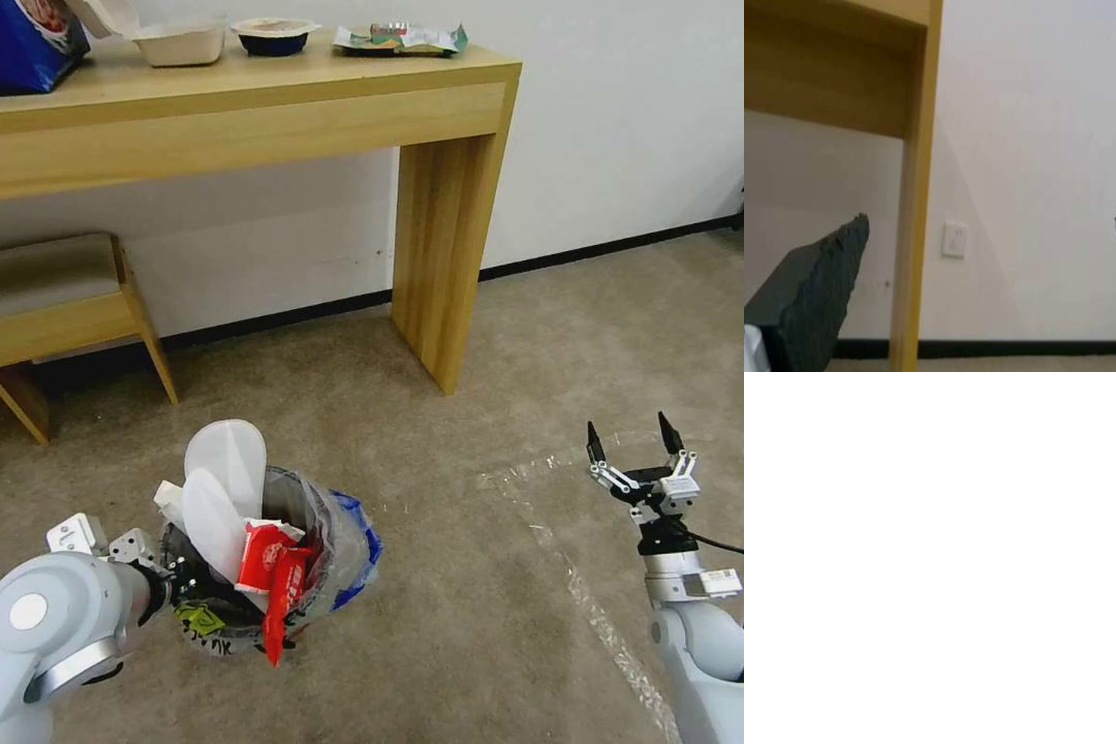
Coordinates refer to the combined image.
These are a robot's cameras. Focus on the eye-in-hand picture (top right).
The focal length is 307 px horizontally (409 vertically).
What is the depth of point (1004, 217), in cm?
115.2
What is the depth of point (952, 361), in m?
1.11
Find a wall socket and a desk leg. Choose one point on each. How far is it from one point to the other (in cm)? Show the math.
Wall socket: pixel (954, 239), depth ≈ 111.0 cm
Desk leg: pixel (910, 251), depth ≈ 62.0 cm
Difference in the image plane ≈ 6.8 cm
Depth difference = 111.0 − 62.0 = 49.0 cm
Total distance = √(difference in the image plane² + depth difference²) = √(6.8² + 49.0²) = 49.5 cm
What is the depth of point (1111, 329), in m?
1.32
